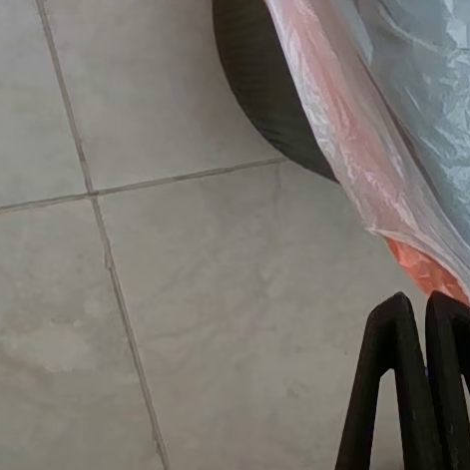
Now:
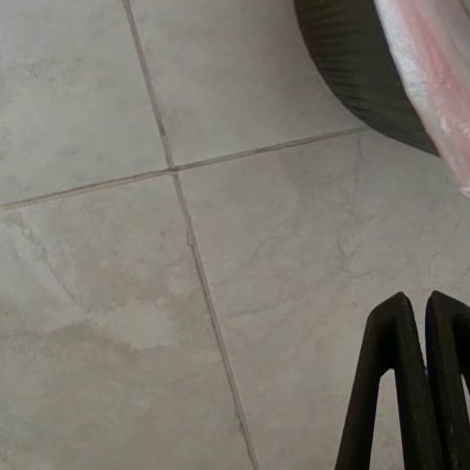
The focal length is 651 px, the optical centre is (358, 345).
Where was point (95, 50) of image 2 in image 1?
[13, 74]
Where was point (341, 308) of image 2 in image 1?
[260, 332]
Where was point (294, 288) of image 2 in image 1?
[213, 312]
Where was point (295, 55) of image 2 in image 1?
[216, 88]
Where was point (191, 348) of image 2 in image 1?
[107, 371]
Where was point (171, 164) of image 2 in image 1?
[90, 188]
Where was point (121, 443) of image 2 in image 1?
[32, 468]
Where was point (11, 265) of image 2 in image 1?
out of view
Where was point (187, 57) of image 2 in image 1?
[108, 85]
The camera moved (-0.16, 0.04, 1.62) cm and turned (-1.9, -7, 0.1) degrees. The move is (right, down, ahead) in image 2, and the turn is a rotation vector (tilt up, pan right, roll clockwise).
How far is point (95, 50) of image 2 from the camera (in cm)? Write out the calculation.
Match in image 1: (13, 74)
Lens distortion: small
Without the rotation = (13, 74) rotated by (1.9, 7, -0.1) degrees = (105, 64)
Disparity in y = 64 - 50 = 14 px
Pixels from centre = 64 - 345 = -281 px
Depth = (focal length * move down - pixels from centre * move ahead) / disparity = (651 * 0.04 - (-281) * 1.62) / 14 = (26.04 - (-455.22)) / 14 = 481.26 / 14 = 34.4 cm
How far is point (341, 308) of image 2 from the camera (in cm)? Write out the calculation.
Match in image 1: (260, 332)
Lens distortion: small
Without the rotation = (260, 332) rotated by (1.9, 7, -0.1) degrees = (340, 311)
Disparity in y = 311 - 308 = 3 px, too small to triangulate
Depth ~ 44.3 cm
